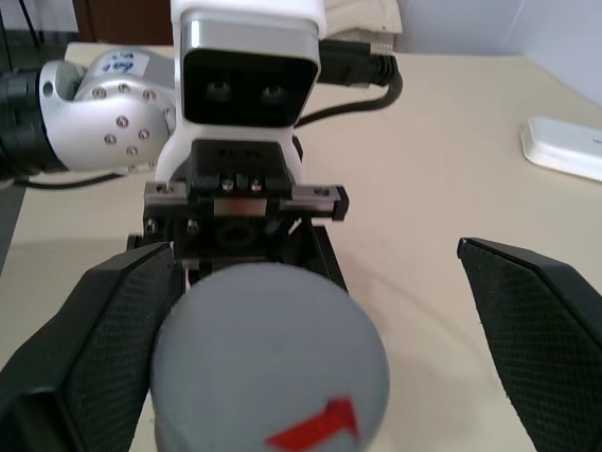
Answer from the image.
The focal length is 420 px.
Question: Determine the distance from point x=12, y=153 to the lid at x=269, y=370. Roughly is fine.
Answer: About 20 centimetres, straight-line.

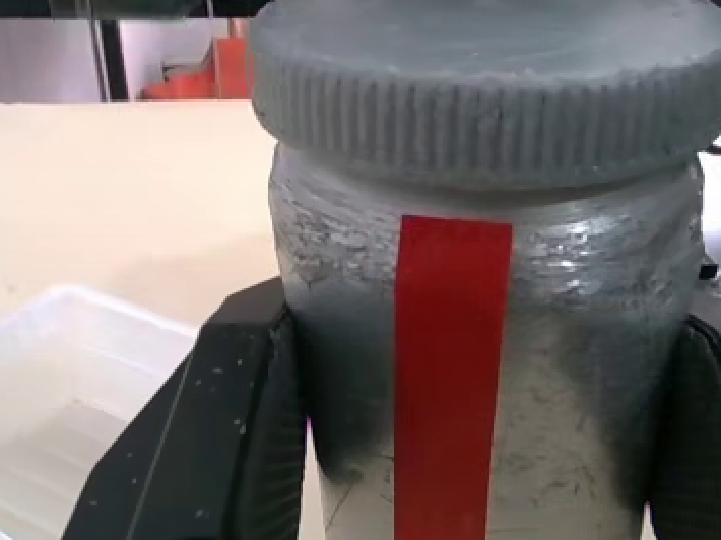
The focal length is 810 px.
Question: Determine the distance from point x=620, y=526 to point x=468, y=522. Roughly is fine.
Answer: About 2 centimetres, straight-line.

